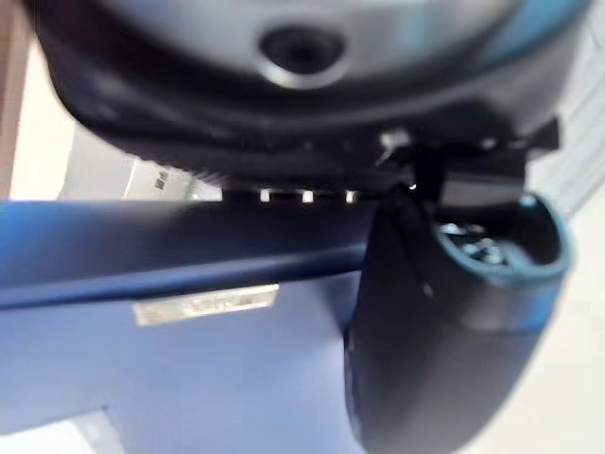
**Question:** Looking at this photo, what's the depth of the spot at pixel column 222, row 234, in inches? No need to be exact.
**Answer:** 3 inches from the camera.

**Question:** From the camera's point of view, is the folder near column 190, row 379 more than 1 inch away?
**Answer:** yes

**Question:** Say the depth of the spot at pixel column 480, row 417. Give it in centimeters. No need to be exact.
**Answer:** I'd estimate 7 centimeters.

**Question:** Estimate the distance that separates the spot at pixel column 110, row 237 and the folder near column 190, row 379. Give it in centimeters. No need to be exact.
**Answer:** I'd say 5 centimeters.

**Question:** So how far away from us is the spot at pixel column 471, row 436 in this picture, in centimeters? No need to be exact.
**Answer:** It's roughly 7 centimeters from the lens.

